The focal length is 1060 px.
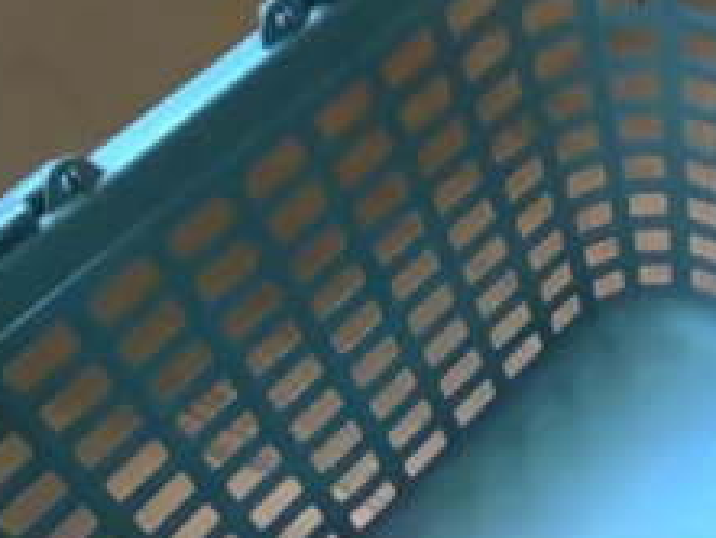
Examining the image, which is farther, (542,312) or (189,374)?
(542,312)

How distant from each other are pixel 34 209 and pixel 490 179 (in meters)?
0.204

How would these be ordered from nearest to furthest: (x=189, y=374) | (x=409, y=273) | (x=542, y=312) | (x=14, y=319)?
(x=14, y=319) < (x=189, y=374) < (x=409, y=273) < (x=542, y=312)

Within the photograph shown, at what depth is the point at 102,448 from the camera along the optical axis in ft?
1.302

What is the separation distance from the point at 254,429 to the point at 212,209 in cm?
11.1

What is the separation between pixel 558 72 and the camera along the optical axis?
46.8 cm

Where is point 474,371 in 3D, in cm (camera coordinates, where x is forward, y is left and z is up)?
(51.0, -5.7, -5.0)

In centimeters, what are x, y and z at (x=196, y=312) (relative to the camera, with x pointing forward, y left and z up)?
(40.0, 6.0, -1.7)

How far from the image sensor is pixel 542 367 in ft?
1.760

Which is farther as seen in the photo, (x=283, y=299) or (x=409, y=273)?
(x=409, y=273)

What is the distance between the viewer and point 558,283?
21.09 inches

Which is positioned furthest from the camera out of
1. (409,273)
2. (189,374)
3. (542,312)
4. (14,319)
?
(542,312)

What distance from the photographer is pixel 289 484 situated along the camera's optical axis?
486 mm

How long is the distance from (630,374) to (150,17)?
0.304 meters

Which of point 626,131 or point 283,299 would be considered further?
point 626,131

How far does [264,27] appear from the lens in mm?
382

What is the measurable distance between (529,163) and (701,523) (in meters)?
0.181

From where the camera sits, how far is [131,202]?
1.207 feet

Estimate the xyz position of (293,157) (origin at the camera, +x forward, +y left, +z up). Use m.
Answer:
(0.408, 0.024, 0.042)

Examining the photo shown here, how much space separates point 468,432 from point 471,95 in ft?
0.561

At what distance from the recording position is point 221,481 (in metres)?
0.434

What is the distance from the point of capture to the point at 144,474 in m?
0.413

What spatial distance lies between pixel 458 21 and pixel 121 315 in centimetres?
18.8
